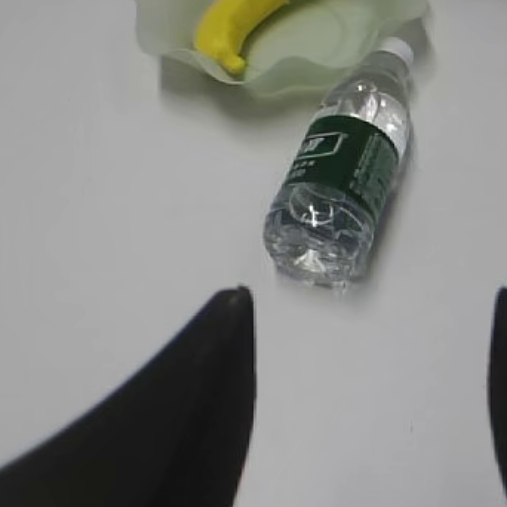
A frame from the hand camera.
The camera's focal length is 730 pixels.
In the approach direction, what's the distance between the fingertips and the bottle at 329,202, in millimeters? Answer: 247
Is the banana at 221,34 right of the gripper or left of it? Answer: left
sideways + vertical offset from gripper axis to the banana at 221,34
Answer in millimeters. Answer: left by 100 / down by 36
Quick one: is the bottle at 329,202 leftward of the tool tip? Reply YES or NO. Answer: YES.
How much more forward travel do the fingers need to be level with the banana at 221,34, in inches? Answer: 16.2
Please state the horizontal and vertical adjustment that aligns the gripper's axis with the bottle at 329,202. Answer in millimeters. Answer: left by 17 / down by 89
